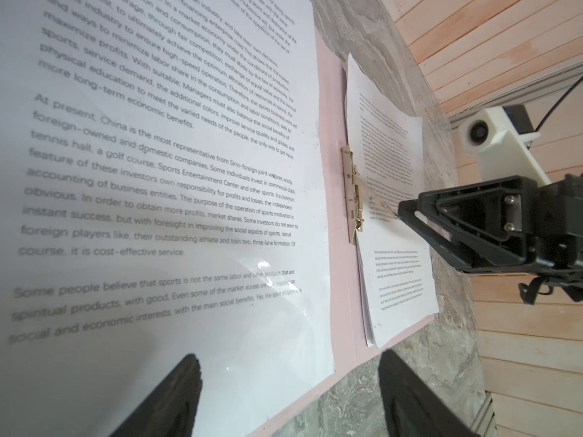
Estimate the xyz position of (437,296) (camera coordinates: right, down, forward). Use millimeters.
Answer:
(256, 129, 429)

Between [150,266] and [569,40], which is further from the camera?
[569,40]

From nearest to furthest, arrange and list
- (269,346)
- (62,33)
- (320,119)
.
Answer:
(62,33), (269,346), (320,119)

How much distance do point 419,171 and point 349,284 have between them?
30.4cm

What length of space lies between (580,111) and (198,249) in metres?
0.948

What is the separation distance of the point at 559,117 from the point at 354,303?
0.819m

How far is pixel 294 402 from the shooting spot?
165 millimetres

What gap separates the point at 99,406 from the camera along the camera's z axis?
0.097 m

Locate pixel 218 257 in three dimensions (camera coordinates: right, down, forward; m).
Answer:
(-0.043, 0.021, 0.141)

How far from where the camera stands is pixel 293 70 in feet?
0.724

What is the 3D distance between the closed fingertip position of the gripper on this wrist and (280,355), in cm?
7.5

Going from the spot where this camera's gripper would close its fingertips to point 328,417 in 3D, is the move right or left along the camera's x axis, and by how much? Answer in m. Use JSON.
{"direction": "right", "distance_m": 0.031}

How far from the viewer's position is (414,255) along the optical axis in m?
0.364

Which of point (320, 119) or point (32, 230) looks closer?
point (32, 230)

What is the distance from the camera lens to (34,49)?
10.1cm

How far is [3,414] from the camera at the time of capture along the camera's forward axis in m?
0.079

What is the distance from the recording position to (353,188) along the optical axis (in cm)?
25.3

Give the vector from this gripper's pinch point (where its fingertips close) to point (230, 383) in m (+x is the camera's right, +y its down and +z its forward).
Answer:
(-0.032, 0.033, 0.041)

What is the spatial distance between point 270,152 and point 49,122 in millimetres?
118

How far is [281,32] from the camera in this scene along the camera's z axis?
8.60 inches

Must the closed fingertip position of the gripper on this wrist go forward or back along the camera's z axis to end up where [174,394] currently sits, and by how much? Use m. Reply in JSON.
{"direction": "back", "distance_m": 0.021}

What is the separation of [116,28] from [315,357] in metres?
0.224

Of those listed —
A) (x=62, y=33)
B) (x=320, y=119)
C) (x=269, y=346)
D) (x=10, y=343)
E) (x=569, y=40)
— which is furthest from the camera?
(x=569, y=40)

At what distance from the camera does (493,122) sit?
22.1cm

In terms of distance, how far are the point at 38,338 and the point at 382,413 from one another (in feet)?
0.934

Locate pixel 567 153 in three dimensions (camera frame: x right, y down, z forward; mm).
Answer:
(694, -154, 625)
